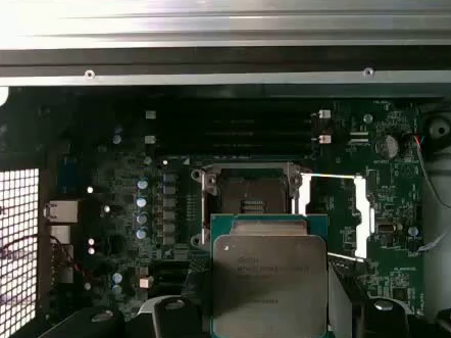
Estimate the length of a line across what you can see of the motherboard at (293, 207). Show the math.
True size ≈ 28.4 cm
Edge pixels: (80, 210), (420, 206)
Size in pixels = sqrt((420 - 80)^2 + (210 - 206)^2) = 340 px
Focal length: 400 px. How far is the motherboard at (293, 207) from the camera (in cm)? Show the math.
Distance = focal length * true size / size in pixels = 400 * 28.4 / 340 = 33.4 cm
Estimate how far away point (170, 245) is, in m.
0.339
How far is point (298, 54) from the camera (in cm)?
19.8
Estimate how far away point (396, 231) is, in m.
0.333
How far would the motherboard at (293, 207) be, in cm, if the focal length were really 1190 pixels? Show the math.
Distance = focal length * true size / size in pixels = 1190 * 28.4 / 340 = 99.4 cm
